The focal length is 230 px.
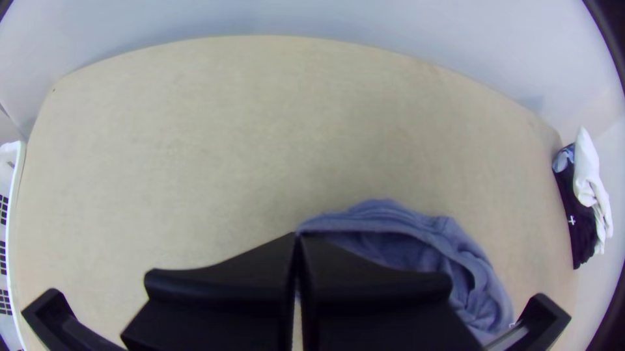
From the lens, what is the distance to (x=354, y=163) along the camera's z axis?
17.5cm

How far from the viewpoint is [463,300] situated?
5.28 inches

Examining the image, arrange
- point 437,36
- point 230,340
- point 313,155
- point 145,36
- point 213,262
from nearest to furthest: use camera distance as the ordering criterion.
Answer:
1. point 230,340
2. point 213,262
3. point 313,155
4. point 145,36
5. point 437,36

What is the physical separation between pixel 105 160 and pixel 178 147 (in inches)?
3.34

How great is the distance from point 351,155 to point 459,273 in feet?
0.467

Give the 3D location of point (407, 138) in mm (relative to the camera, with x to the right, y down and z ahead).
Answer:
(103, -39, 190)

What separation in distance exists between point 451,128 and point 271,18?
0.800ft

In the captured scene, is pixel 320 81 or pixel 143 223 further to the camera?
pixel 320 81

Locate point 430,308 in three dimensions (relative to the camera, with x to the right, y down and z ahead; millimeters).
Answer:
(31, 30, 39)

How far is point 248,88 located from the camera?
19.0 centimetres

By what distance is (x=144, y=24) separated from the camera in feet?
0.598

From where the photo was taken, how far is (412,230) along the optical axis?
0.149m

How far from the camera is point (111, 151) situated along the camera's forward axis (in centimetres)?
15.8

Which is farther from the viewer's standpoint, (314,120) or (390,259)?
(314,120)

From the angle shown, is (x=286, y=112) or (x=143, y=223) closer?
(x=143, y=223)

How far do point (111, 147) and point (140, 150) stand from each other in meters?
0.042

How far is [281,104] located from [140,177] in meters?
0.137

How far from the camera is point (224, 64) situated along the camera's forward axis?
0.199 metres

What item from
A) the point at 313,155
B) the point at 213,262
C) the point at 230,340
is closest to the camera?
the point at 230,340

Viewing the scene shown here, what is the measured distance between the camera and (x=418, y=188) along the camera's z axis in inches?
6.86

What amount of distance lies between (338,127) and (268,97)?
2.62 inches

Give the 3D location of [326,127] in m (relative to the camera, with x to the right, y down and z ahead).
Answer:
(0.025, -0.044, 0.183)

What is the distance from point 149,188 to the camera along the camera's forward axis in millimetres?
153
